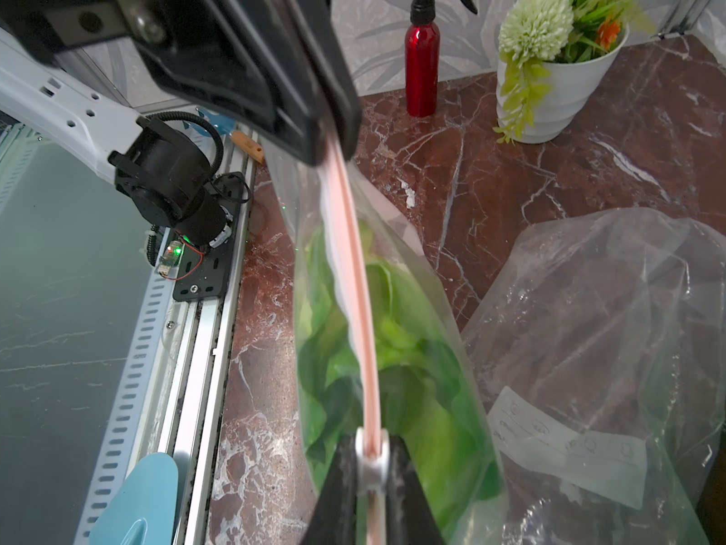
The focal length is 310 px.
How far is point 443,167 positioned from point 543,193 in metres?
0.134

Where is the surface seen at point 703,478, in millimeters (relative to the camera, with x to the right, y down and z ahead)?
(286, 160, 248)

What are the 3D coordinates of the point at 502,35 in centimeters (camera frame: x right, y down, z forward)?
(14.1, -22.3, 30.7)

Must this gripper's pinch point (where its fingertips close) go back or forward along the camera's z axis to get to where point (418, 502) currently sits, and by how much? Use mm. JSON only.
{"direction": "back", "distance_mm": 29}

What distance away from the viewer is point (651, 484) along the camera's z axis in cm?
25.3

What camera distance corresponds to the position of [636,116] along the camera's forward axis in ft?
1.368

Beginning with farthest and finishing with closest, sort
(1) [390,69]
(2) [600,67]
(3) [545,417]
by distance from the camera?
(1) [390,69], (2) [600,67], (3) [545,417]

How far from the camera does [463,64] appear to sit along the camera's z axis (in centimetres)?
52.2

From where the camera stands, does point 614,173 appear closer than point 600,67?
No

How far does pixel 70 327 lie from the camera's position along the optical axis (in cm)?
41.9

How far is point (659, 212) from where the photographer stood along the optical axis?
347 millimetres

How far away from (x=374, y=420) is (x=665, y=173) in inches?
19.55

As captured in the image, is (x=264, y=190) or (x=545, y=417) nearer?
(x=545, y=417)

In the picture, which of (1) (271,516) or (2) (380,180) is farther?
(2) (380,180)

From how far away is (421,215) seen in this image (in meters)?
0.405

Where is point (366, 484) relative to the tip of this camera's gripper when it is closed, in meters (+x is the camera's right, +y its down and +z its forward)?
(-0.002, 0.001, -0.015)

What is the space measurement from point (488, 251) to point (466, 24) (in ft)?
1.300

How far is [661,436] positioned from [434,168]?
363mm

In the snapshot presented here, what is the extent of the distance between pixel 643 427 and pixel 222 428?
1.351 ft

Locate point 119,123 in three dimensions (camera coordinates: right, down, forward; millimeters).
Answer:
(-239, -137, 306)

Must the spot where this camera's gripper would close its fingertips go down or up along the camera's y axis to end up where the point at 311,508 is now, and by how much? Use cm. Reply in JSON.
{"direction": "down", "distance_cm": 15.6}

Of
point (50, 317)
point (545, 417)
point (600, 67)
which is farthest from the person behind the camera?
point (50, 317)

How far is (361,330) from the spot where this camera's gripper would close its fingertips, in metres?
0.042

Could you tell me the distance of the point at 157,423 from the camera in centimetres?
34.3

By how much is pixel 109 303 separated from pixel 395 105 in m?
0.508

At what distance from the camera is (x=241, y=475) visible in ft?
1.013

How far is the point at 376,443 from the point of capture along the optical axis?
8.2cm
